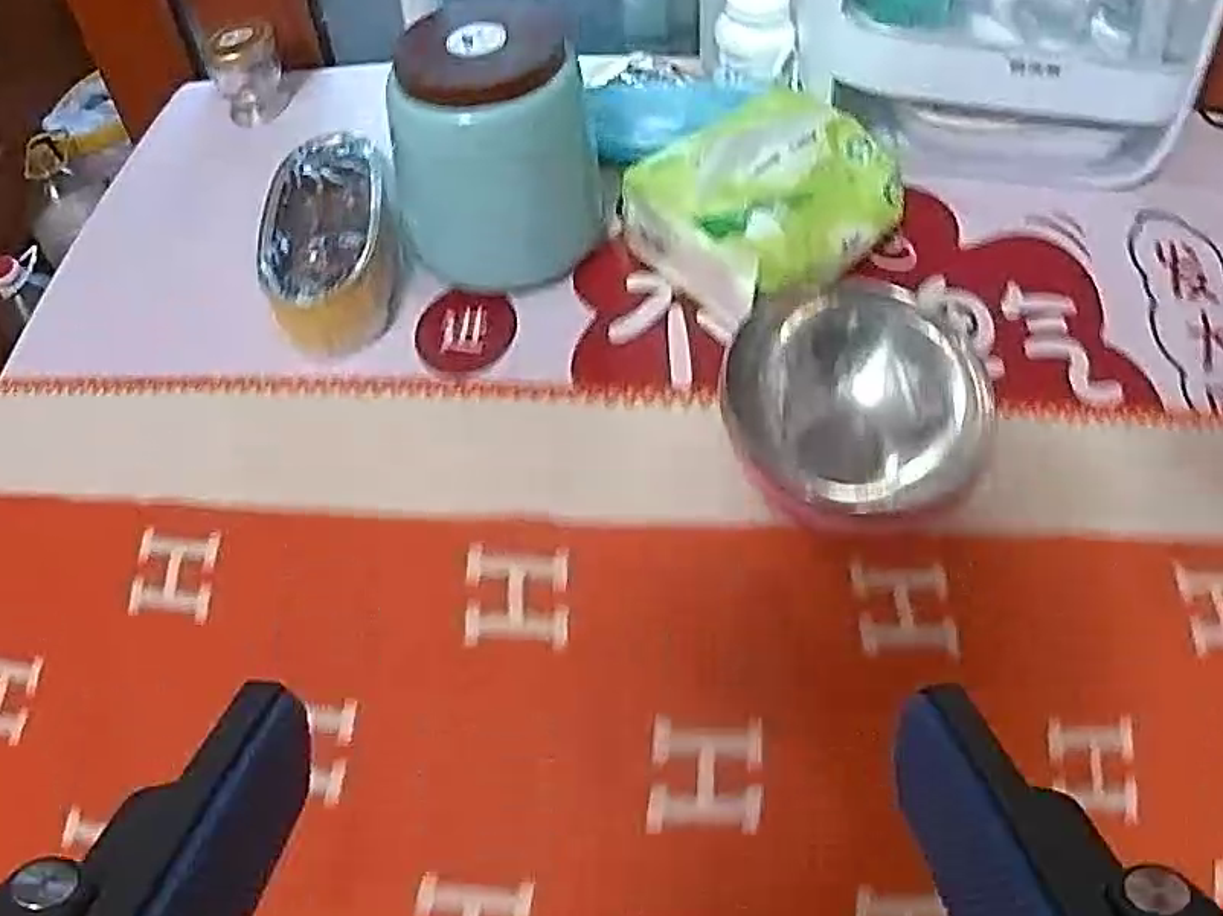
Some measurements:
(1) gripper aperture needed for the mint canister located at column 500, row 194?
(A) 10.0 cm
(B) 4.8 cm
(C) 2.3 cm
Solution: (A)
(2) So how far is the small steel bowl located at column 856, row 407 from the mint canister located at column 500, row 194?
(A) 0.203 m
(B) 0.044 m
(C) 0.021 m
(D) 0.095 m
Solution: (A)
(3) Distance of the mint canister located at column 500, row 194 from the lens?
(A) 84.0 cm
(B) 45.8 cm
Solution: (B)
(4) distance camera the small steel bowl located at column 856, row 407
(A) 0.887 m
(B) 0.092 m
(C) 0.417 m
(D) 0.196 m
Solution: (C)
